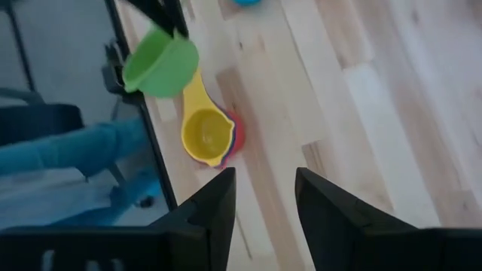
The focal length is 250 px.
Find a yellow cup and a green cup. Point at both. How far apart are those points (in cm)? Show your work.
Yellow cup: pixel (205, 135), depth: about 37.7 cm
Green cup: pixel (160, 62), depth: about 20.0 cm
Gap in the image plane: about 5.9 cm
Depth gap = 37.7 - 20.0 = 17.7 cm
Straight-line distance = sqrt(gap in the image plane^2 + depth gap^2) = sqrt(5.9^2 + 17.7^2) = 18.7 cm
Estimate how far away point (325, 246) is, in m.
0.077
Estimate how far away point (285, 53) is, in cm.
35.6
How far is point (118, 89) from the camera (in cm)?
39.6
